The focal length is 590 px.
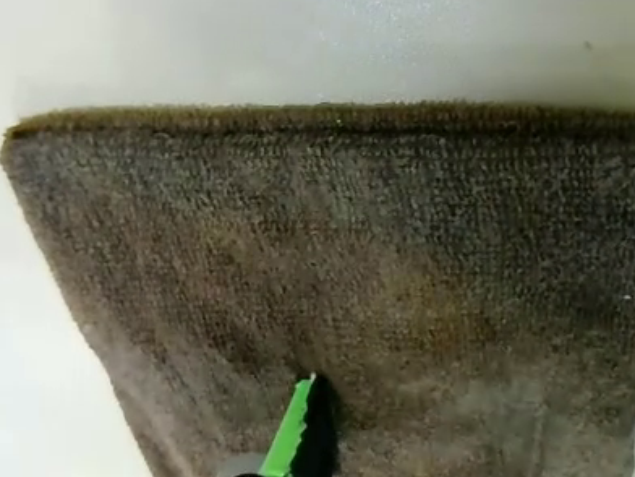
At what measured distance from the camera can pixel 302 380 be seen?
14.1cm

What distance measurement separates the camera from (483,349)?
0.405ft

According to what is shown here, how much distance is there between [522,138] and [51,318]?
14.6 cm

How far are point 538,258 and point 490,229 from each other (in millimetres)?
12

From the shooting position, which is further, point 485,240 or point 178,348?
point 178,348

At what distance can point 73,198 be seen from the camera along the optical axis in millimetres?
129

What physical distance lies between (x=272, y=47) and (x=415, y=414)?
0.09 meters

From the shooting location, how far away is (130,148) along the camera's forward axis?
0.389ft

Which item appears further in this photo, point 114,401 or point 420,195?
point 114,401

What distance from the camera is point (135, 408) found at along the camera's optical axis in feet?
0.54

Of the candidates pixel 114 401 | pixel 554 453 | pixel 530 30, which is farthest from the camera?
pixel 114 401

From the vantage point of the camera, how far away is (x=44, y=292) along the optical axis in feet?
0.54

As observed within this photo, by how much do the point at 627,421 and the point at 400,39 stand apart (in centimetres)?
10.4

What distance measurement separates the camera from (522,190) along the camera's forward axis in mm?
102

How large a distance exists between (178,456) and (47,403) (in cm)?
6.6

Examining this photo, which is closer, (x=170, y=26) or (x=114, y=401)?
(x=170, y=26)

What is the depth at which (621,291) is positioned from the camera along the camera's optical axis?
10.7 cm

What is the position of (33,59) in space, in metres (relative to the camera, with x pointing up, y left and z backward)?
(0.041, 0.067, -0.123)

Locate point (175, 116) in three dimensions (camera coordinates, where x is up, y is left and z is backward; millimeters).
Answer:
(25, 30, -119)

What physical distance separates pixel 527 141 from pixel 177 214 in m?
0.07

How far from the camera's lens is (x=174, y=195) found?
0.398ft

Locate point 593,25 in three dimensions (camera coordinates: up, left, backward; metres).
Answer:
(0.037, -0.047, -0.090)

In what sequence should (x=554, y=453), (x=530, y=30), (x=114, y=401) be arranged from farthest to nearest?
(x=114, y=401) > (x=554, y=453) > (x=530, y=30)
